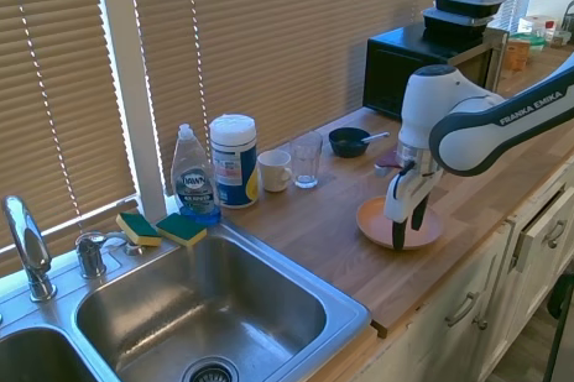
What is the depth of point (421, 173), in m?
0.889
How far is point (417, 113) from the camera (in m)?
0.830
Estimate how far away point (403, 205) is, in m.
0.863
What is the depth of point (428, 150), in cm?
85.6
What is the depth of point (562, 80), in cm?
65.0
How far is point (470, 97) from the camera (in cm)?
80.1
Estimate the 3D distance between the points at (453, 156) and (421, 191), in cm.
19.2
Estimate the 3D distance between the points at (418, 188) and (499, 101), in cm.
20.3
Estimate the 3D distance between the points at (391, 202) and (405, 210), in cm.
3.2
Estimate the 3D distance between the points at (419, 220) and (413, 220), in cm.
1.4
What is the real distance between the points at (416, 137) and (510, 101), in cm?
18.7
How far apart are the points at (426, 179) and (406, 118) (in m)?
0.143
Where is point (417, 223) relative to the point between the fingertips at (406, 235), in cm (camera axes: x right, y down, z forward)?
2.8, -2.3, 2.0
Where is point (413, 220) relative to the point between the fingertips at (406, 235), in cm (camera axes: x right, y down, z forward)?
2.1, -2.8, 2.4
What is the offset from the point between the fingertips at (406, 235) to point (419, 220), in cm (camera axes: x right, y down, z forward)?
3.1, -2.9, 1.4
